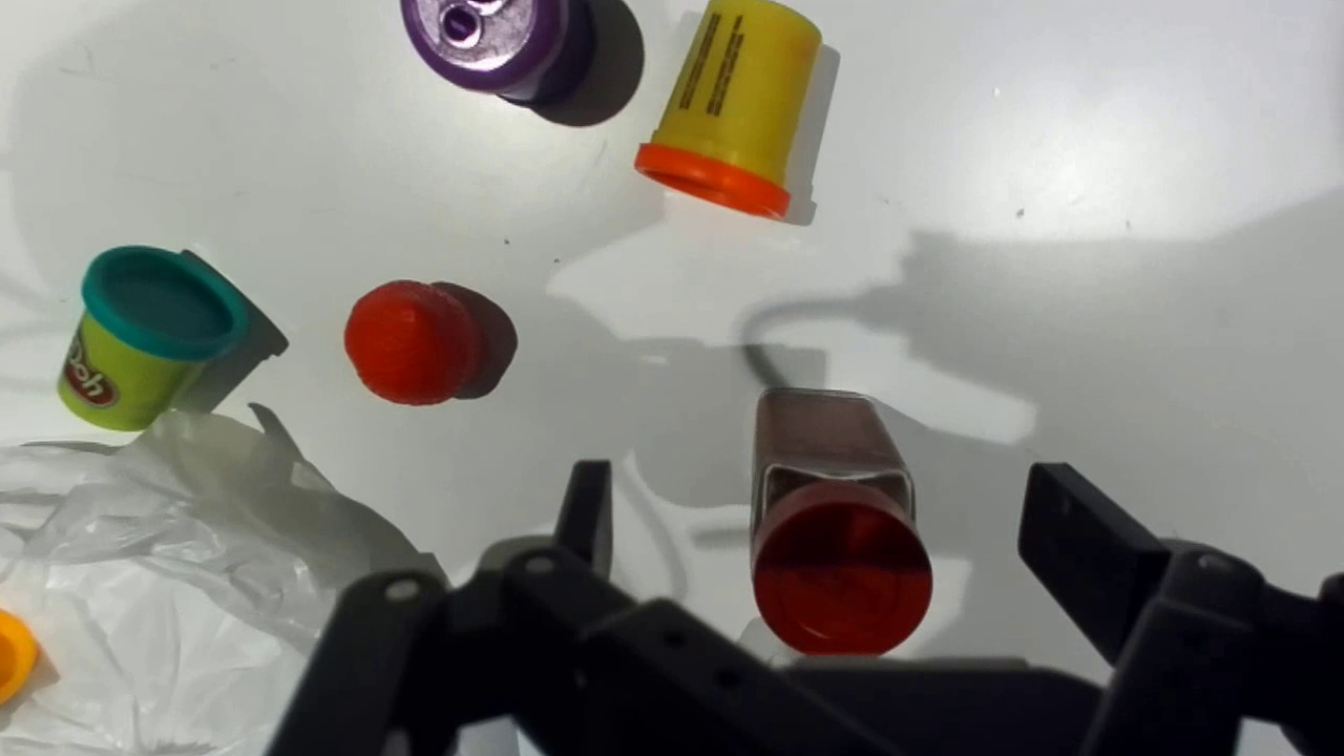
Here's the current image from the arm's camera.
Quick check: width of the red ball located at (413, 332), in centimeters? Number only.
4.6

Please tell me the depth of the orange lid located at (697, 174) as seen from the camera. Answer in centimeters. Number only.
22.6

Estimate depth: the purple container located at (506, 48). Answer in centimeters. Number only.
21.1

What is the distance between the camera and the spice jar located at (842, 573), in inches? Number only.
7.5

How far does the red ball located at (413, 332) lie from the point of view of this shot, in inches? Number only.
9.9

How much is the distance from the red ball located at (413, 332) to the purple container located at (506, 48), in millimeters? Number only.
94

